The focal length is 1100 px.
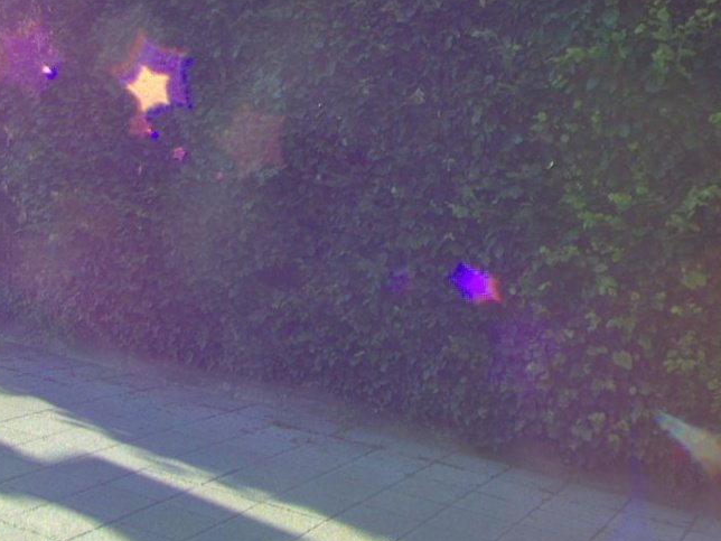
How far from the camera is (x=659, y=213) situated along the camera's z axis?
5.24 metres

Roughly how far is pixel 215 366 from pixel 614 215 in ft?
8.01

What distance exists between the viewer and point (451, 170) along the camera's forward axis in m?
5.62

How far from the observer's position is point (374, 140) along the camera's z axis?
19.0 ft

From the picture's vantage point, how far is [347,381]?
6117 millimetres

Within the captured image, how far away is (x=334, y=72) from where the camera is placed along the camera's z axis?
19.0 ft

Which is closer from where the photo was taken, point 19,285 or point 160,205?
point 160,205

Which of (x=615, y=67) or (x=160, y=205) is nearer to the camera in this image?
(x=615, y=67)

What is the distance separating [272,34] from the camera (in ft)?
19.4

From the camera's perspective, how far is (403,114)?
565cm

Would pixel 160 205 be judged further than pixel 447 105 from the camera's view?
Yes

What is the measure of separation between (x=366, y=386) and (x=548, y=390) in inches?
39.5

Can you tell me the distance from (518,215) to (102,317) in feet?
9.10

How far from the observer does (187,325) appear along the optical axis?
257 inches

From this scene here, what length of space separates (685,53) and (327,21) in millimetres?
1838

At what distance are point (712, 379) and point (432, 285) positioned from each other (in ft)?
4.61

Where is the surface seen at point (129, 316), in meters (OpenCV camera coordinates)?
(-1.42, 0.27, 6.70)

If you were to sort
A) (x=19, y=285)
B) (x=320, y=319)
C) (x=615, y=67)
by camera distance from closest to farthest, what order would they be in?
(x=615, y=67), (x=320, y=319), (x=19, y=285)

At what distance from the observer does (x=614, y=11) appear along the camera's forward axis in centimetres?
513

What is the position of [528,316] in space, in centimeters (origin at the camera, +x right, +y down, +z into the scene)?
(82, 21, 558)

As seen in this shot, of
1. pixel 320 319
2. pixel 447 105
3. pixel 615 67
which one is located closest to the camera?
pixel 615 67

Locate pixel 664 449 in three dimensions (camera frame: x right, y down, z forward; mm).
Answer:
(1406, 798, 5362)

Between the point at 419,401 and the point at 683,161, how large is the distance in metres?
1.77
